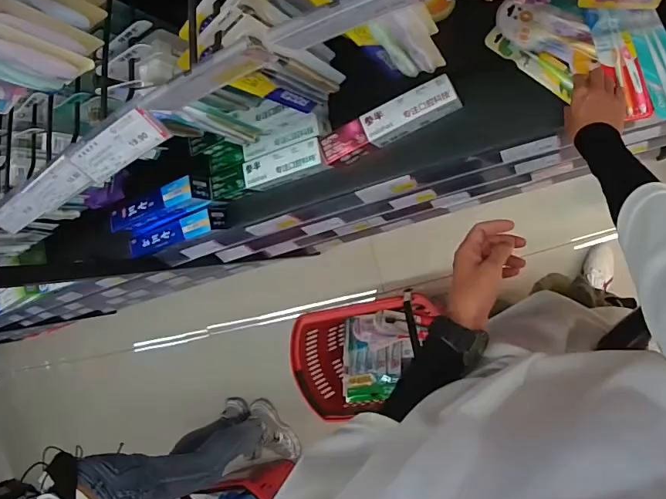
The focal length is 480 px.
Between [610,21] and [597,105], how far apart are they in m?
0.185

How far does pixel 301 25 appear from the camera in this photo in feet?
0.868

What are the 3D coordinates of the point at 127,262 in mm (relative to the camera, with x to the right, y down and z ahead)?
(-456, 33, 977)

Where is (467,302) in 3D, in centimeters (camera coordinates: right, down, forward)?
(14.1, 5.7, 48.9)

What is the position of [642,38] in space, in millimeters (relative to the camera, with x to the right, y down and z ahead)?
(457, -327, 561)

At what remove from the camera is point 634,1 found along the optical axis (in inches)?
13.86

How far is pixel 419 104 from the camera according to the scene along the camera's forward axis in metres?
0.678

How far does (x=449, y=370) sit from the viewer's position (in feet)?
1.577

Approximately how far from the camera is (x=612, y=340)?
0.431 meters

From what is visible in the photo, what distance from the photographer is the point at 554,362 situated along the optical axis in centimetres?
37.9

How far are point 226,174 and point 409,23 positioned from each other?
0.514m

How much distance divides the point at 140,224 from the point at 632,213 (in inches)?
32.77

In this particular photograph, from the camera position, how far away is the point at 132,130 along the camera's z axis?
34.2 centimetres

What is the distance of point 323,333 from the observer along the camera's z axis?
1.424 metres

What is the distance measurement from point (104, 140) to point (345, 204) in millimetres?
505

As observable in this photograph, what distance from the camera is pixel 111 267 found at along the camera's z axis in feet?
3.328
